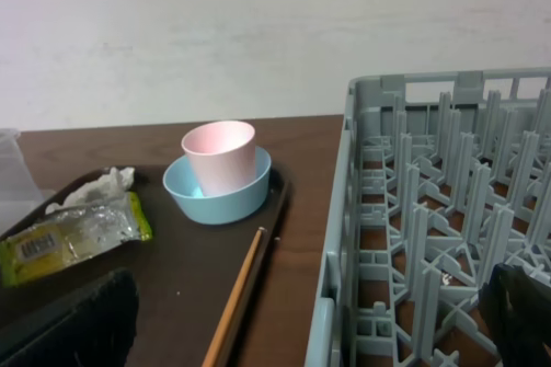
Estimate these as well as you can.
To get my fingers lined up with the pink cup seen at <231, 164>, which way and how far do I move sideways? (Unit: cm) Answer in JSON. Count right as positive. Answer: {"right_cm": -7.3}
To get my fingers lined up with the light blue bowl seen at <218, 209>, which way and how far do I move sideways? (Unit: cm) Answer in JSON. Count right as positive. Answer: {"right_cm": -8.9}
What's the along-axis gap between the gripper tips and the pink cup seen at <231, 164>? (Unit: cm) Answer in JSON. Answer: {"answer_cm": 24.8}
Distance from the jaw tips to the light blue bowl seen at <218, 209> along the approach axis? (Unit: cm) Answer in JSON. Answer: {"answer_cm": 23.8}
